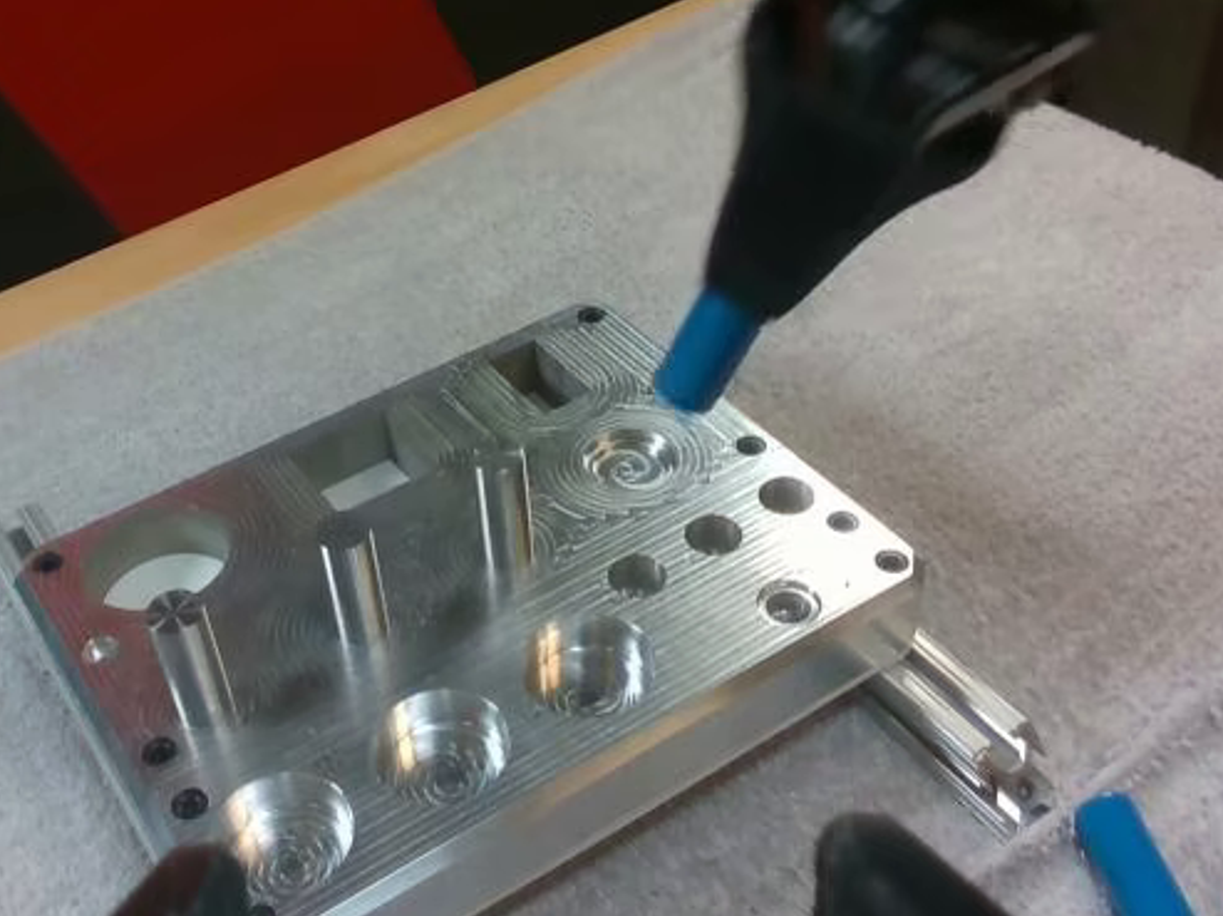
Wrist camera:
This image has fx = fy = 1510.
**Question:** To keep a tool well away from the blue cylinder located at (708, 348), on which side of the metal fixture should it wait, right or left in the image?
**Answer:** left

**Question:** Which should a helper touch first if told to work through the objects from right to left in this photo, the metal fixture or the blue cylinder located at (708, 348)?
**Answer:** the blue cylinder

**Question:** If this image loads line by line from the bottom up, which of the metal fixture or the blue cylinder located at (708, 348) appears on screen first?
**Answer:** the metal fixture

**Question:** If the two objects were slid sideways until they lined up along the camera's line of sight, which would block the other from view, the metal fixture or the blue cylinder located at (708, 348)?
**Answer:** the blue cylinder

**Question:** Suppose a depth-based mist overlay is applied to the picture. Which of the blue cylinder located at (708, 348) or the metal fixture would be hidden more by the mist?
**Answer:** the metal fixture

